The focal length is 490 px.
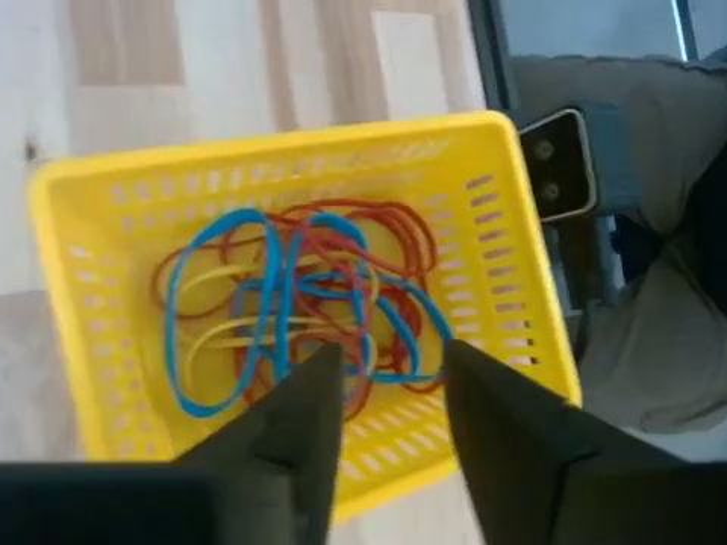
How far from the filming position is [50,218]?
0.121m

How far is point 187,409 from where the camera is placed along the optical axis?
0.561 ft

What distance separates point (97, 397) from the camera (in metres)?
0.123

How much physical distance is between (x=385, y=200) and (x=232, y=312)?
0.080m

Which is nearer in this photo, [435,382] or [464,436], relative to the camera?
[464,436]

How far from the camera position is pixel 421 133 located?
167 mm

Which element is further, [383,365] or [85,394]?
[383,365]

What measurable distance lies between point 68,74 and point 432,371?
0.182 m

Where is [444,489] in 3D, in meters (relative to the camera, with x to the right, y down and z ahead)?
(0.036, 0.097, 0.217)

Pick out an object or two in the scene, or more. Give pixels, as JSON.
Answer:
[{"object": "seated person", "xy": [685, 288]}]

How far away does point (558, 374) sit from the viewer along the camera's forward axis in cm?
17.5

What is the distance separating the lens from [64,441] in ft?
0.544

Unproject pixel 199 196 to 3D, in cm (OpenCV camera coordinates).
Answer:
(-5.4, -2.5, 15.9)

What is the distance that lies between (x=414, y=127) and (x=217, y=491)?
0.480 ft

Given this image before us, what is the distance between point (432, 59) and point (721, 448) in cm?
167.9

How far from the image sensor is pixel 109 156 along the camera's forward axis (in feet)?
0.417

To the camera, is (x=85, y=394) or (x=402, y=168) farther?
(x=402, y=168)

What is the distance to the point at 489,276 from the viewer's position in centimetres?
19.2
